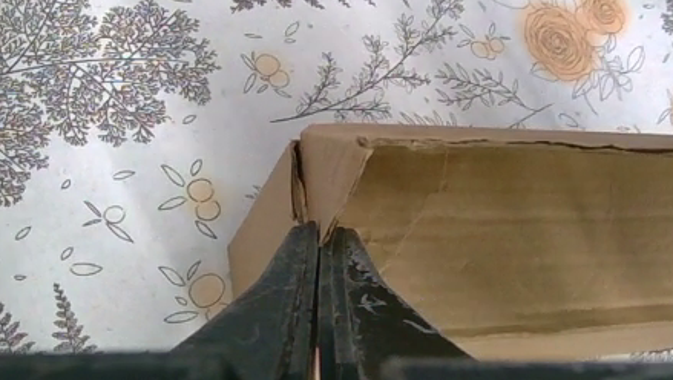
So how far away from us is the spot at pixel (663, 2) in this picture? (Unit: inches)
14.4 in.
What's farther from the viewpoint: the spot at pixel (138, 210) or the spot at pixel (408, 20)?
The spot at pixel (408, 20).
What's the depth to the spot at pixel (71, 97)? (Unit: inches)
9.4 in.
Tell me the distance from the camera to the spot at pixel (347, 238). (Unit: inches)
5.2 in.
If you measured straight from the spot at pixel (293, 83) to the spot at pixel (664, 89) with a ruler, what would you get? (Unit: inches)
8.0 in.
